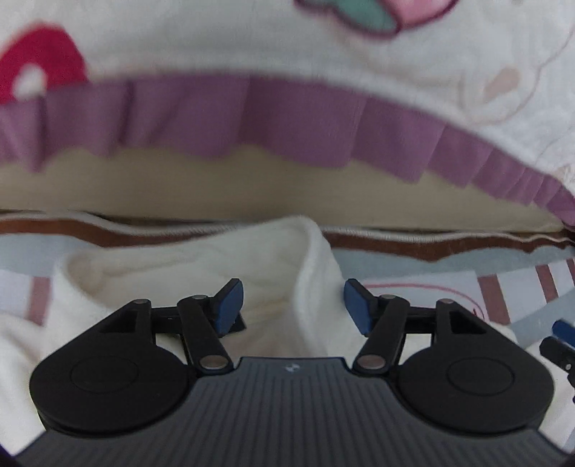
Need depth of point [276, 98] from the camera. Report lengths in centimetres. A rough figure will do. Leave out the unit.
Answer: 12
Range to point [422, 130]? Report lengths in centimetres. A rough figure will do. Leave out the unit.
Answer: 14
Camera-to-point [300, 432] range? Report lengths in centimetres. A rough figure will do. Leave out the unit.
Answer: 4
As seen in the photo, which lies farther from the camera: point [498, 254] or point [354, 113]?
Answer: point [498, 254]
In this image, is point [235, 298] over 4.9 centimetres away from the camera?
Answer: Yep.
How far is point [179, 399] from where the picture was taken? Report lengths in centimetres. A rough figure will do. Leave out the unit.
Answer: 5
